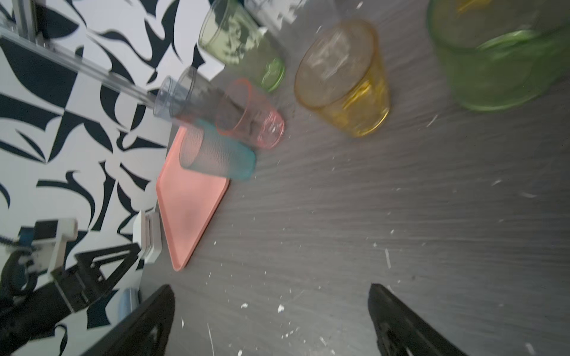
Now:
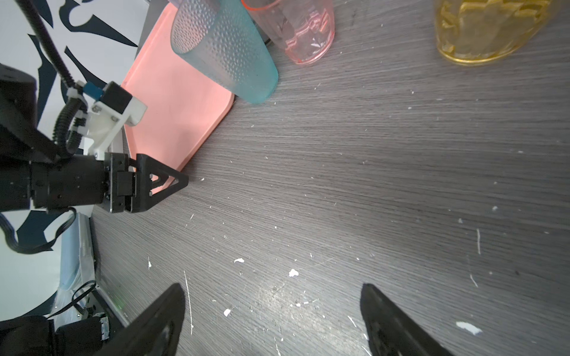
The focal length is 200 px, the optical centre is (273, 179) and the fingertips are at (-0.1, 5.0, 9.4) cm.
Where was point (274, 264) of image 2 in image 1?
[267, 304]
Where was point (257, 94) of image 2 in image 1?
[242, 174]
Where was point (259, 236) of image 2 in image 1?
[255, 282]
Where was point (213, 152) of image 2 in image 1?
[220, 220]
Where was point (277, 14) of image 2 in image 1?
[244, 126]
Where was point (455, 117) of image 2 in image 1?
[358, 171]
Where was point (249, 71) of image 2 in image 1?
[233, 163]
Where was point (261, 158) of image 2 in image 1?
[251, 220]
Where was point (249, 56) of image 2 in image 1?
[230, 155]
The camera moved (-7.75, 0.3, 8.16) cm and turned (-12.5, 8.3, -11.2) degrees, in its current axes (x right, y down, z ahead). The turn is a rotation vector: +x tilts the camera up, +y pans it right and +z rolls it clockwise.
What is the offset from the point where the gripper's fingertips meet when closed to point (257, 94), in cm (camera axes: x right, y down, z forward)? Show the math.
In image 1: (242, 174)
Lens distortion: small
With the camera's turn undone = (242, 174) rotated by (12.5, -8.3, 11.2) degrees = (216, 119)
Parallax in x = 216 − 257 = -41 px
Pixels from centre = 216 − 273 = -57 px
Depth = (focal length × move right − pixels from centre × move ahead) / parallax = (200 × (-7.75) − (-57) × 8.16) / (-41) = (-1550 − (-465.12)) / (-41) = -1084.88 / (-41) = 26.5 cm
Right of the camera ≈ -2.1 cm
Down from the camera ≈ -10.5 cm
Offset = (right, down, depth) − fingertips = (-2.1, -10.5, 26.5) − (-0.1, 5.0, 9.4) = (-2.0, -15.5, 17.1) cm
Between the fingers? no
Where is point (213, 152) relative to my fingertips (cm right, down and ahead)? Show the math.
In image 1: (220, 220)
Lens distortion: small
With the camera's turn undone = (220, 220) rotated by (12.5, -8.3, 11.2) degrees = (186, 163)
Parallax in x = 186 − 213 = -27 px
Pixels from centre = 186 − 273 = -87 px
Depth = (focal length × move right − pixels from centre × move ahead) / parallax = (200 × (-7.75) − (-87) × 8.16) / (-27) = (-1550 − (-709.92)) / (-27) = -840.08 / (-27) = 31.1 cm
Right of the camera ≈ -9.2 cm
Down from the camera ≈ -4.0 cm
Offset = (right, down, depth) − fingertips = (-9.2, -4.0, 31.1) − (-0.1, 5.0, 9.4) = (-9.1, -9.0, 21.7) cm
Between the fingers? no
